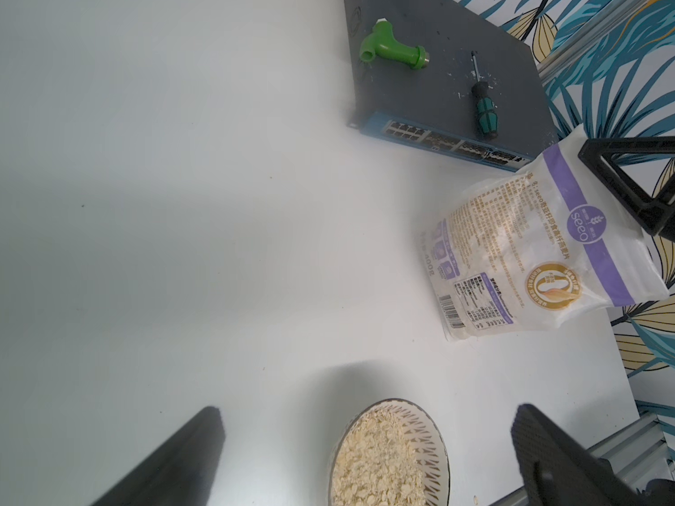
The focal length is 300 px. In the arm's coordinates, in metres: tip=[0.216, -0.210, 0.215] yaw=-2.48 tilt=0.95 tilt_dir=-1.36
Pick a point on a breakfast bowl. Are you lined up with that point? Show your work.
Breakfast bowl: at (391, 463)
Spot straight below the gripper: (243, 386)
Offset right in the picture ≈ 0.118 m
Offset up in the picture ≈ -0.059 m
Picture right, in the arm's axes = (cos(yaw), sin(yaw)) = (cos(-2.48), sin(-2.48)) = (-0.789, -0.614)
Picture up, in the arm's axes = (-sin(yaw), cos(yaw)) = (0.614, -0.789)
Move = offset right × picture right + offset up × picture up = 0.118 × (-0.789, -0.614) + (-0.059) × (0.614, -0.789) = (-0.129, -0.026) m
Target = tip + move = (0.216, -0.210) + (-0.129, -0.026) = (0.087, -0.236) m
Length of the move = √((-0.129)² + (-0.026)²) = 0.132 m
Lined up (within 0.02 m)? 0.132 ≥ 0.02, so no
